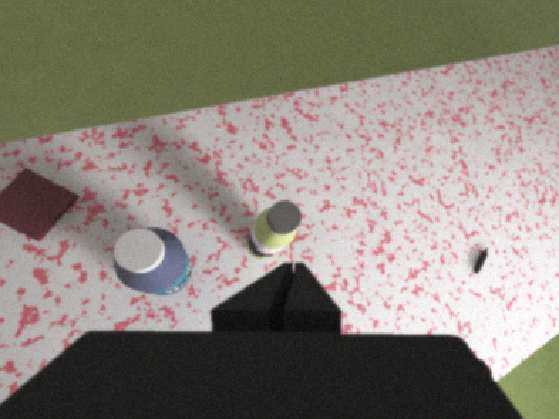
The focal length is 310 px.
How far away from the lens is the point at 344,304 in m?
0.41

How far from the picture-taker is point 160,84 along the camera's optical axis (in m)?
1.23

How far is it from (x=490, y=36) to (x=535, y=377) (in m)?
1.87

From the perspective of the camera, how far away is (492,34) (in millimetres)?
1787

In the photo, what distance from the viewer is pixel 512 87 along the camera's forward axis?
0.61 metres

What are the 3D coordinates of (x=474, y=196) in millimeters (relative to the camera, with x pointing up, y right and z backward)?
(22, 335, -503)

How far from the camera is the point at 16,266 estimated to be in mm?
351

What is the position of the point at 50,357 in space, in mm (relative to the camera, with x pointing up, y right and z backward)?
(-146, -225, -334)

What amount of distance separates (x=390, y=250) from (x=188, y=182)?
29.6 centimetres

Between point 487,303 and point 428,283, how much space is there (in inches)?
4.15

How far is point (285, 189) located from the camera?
436mm

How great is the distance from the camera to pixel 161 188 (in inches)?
15.85

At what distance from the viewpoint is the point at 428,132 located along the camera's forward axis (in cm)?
52.1

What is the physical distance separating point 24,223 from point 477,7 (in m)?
2.48
